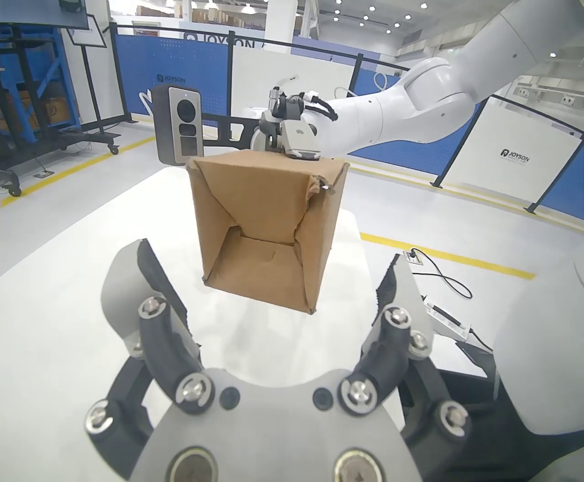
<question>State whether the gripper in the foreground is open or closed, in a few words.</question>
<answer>It is open</answer>
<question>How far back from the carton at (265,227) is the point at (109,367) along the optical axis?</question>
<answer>Around 10.6 centimeters, I think.</answer>
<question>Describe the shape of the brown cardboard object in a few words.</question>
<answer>Box-shaped with an open side</answer>
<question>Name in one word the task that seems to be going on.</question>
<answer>Handling</answer>
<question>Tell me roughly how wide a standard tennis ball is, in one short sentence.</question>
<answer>A standard tennis ball is about 6.7 centimetres in diameter.</answer>
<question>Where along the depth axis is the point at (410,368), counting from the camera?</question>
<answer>Around 7.2 centimeters.</answer>
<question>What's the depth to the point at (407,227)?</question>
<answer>Estimated at 190.4 centimeters.</answer>
